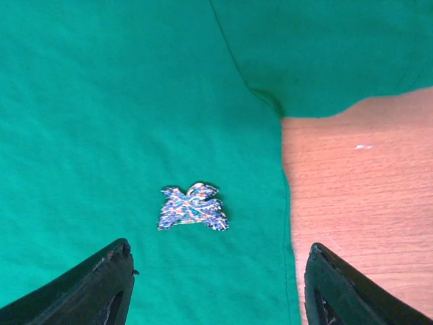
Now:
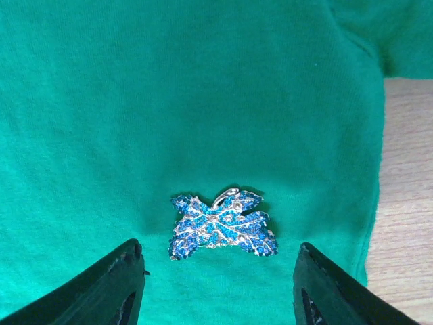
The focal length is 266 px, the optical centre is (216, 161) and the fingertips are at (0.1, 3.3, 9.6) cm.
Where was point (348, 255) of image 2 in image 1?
[275, 233]
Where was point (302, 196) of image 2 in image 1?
[242, 190]
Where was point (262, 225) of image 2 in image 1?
[218, 209]
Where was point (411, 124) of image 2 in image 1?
[308, 146]
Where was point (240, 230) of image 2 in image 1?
[203, 211]
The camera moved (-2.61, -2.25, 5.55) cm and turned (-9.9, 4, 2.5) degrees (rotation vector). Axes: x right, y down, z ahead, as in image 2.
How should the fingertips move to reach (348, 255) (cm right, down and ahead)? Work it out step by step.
Match in image 1: (275, 233)
Lens distortion: small
With the camera's turn undone = (275, 233) rotated by (9.9, -4, -2.5) degrees = (256, 183)
Shift in x = 256 - 348 = -92 px
Pixels from centre = 256 - 216 = 40 px
Depth = (focal length * move right - pixels from centre * move ahead) / shift = (266 * (-2.61) - 40 * 5.55) / (-92) = (-694.26 - 222) / (-92) = -916.26 / (-92) = 10.0 cm
Right of the camera = (x - centre x) * depth / focal length = (348 - 216) * 10.0 / 266 = 5.0 cm
Down from the camera = (y - centre y) * depth / focal length = (255 - 161) * 10.0 / 266 = 3.5 cm
Offset = (right, down, depth) - fingertips = (5.0, 3.5, 10.0) - (0.1, 3.3, 9.6) = (4.9, 0.2, 0.4) cm
Between the fingers? maybe
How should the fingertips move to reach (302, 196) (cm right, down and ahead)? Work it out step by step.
Match in image 1: (242, 190)
Lens distortion: small
With the camera's turn undone = (242, 190) rotated by (9.9, -4, -2.5) degrees = (223, 143)
Shift in x = 223 - 302 = -79 px
Pixels from centre = 223 - 216 = 7 px
Depth = (focal length * move right - pixels from centre * move ahead) / shift = (266 * (-2.61) - 7 * 5.55) / (-79) = (-694.26 - 38.85) / (-79) = -733.11 / (-79) = 9.3 cm
Right of the camera = (x - centre x) * depth / focal length = (302 - 216) * 9.3 / 266 = 3.0 cm
Down from the camera = (y - centre y) * depth / focal length = (196 - 161) * 9.3 / 266 = 1.2 cm
Offset = (right, down, depth) - fingertips = (3.0, 1.2, 9.3) - (0.1, 3.3, 9.6) = (2.9, -2.1, -0.3) cm
Between the fingers? no
